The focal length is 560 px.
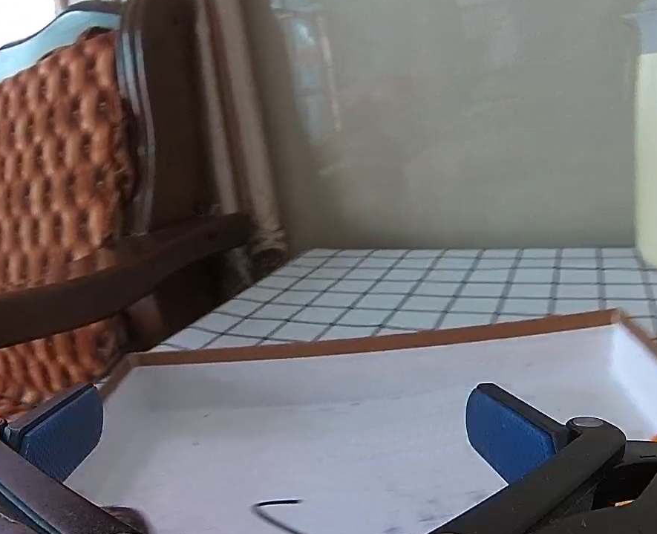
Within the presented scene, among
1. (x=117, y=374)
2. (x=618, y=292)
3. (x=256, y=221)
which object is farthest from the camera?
(x=256, y=221)

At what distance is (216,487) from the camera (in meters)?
0.284

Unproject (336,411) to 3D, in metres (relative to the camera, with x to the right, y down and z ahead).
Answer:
(0.006, 0.092, 0.345)

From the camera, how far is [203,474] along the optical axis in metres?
0.295

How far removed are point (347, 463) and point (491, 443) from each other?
7.29 inches

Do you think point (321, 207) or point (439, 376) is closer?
point (439, 376)

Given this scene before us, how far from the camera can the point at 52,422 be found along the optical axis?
0.344ft

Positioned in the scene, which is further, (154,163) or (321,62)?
(321,62)

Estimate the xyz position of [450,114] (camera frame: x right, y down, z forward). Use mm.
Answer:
(153, -188, 661)

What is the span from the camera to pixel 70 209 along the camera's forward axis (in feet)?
2.208

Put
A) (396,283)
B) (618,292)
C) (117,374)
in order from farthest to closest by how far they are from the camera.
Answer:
(396,283)
(618,292)
(117,374)

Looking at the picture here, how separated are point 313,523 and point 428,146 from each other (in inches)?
21.04

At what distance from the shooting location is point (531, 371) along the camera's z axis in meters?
0.335

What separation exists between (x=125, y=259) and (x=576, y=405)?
445mm

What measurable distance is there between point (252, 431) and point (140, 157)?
0.439 m

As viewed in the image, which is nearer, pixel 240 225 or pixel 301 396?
pixel 301 396

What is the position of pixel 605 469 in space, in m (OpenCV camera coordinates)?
(0.047, 0.034, 0.081)

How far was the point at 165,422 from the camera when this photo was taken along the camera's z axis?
0.349 metres

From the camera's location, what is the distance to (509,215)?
664mm

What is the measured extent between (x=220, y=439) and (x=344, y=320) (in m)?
0.202

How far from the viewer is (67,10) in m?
0.744

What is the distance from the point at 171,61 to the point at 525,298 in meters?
0.520

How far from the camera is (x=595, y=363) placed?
0.326m
